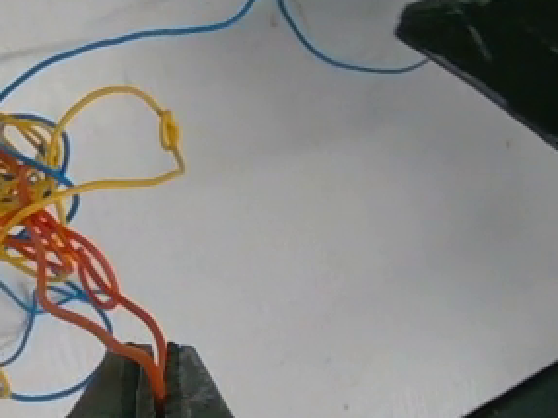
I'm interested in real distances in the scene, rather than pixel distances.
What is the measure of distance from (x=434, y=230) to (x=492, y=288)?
0.057 m

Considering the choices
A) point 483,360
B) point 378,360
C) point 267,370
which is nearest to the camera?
point 267,370

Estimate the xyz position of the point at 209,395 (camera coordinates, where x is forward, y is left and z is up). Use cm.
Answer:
(11.3, 1.0, -2.5)

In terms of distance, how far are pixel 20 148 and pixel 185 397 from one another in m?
0.227

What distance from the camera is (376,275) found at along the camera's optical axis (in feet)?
1.397

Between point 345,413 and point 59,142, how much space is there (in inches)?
7.92

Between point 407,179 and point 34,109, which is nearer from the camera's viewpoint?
point 34,109

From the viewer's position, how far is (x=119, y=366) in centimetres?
12.3

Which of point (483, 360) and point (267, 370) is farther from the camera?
point (483, 360)

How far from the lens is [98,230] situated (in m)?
0.337

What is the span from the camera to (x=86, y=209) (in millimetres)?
333

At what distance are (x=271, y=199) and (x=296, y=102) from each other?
0.045 meters

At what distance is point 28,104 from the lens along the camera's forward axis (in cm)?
31.6

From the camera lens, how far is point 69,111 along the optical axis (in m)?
0.326

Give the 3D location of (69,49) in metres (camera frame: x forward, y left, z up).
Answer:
(0.325, 0.082, 0.062)

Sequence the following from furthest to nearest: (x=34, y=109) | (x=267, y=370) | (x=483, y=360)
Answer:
(x=483, y=360), (x=267, y=370), (x=34, y=109)

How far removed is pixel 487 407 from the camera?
0.489 m

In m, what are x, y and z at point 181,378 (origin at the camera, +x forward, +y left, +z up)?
(0.119, 0.014, -0.024)

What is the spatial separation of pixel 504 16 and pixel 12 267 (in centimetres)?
19.4

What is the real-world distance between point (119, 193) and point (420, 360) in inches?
7.67

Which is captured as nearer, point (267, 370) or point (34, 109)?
point (34, 109)

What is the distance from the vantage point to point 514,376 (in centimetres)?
49.2

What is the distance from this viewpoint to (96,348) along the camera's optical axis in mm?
341
